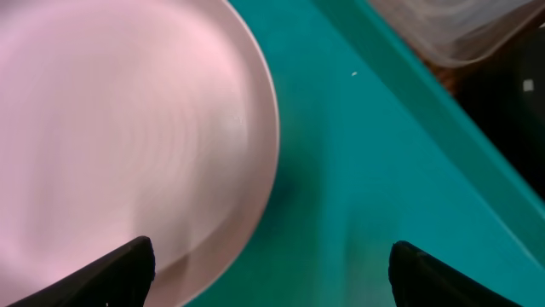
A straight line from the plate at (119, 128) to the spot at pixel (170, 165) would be 3.5 cm long.
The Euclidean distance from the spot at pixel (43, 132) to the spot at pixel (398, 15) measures 20.4 cm.
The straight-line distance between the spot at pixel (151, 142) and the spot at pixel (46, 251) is 7.7 cm.
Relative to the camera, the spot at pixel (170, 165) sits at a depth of 14.8 cm.
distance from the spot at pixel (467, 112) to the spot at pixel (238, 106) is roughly 12.4 cm
